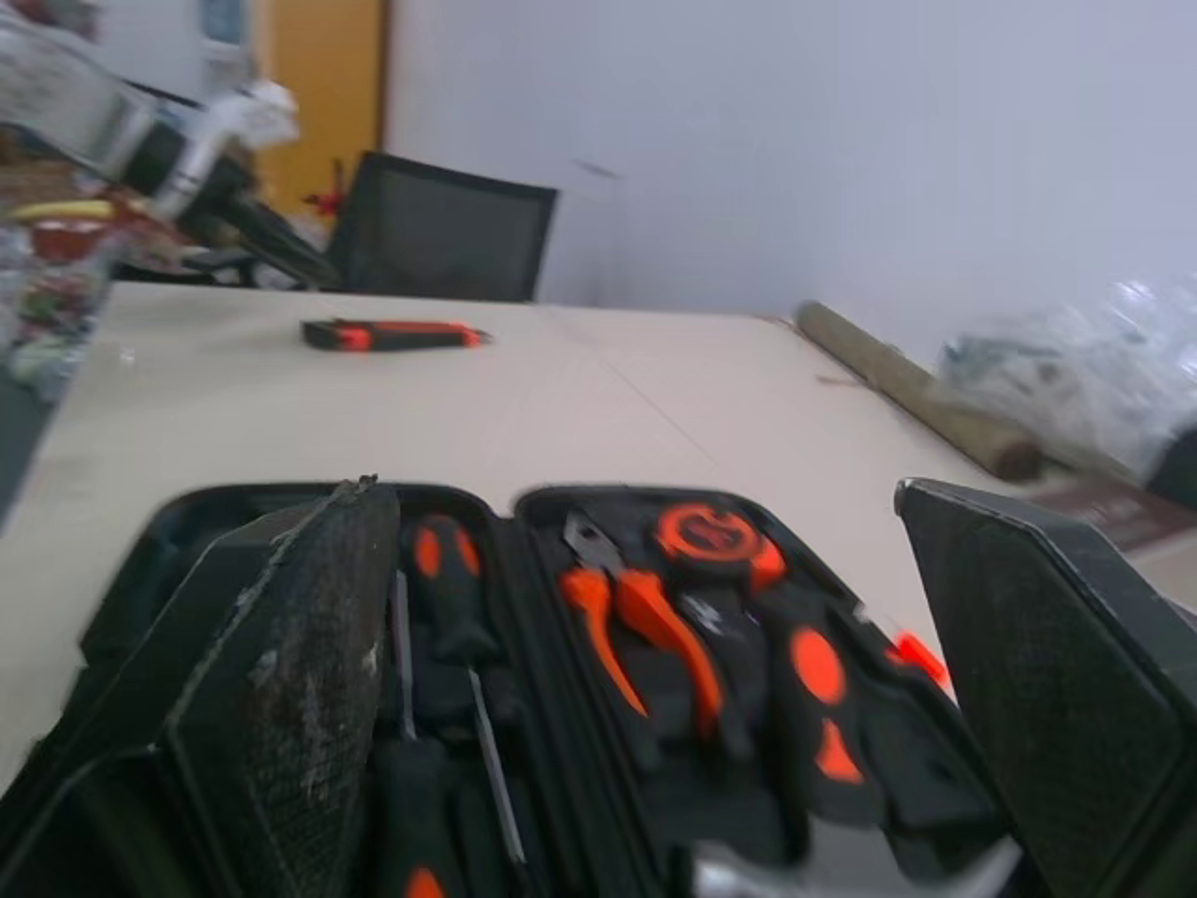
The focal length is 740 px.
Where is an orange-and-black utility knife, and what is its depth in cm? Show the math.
Location: (339, 335)
Edges: (303, 335), (489, 335)
Span in pixels = 489 - 303 = 186 px
Actual span ≈ 15.2 cm
Depth = focal length · actual span / span in pixels = 740 · 15.2 / 186 = 60.5 cm
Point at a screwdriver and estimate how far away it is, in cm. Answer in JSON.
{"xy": [418, 861], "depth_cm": 19.0}
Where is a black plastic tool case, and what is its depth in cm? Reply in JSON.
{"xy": [605, 827], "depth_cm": 20.7}
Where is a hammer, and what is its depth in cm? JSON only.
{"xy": [833, 790], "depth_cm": 22.9}
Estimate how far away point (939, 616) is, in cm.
8.8
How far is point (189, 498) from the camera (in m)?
0.313
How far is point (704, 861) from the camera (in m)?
0.203
